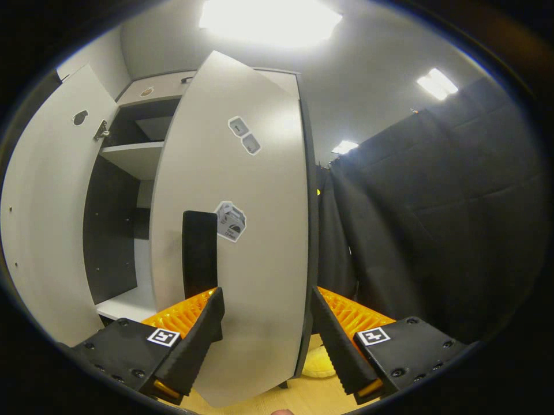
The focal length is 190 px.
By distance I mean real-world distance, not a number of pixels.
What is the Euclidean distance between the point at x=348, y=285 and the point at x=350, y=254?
about 9.1 inches

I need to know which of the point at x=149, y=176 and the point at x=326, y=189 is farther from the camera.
the point at x=326, y=189

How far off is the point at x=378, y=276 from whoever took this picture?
about 34.7 inches

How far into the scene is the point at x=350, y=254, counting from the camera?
about 43.0 inches

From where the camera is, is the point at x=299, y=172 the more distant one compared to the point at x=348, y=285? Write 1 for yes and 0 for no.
0

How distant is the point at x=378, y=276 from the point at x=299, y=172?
about 36.9 inches

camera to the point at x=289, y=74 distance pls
about 15.4 inches

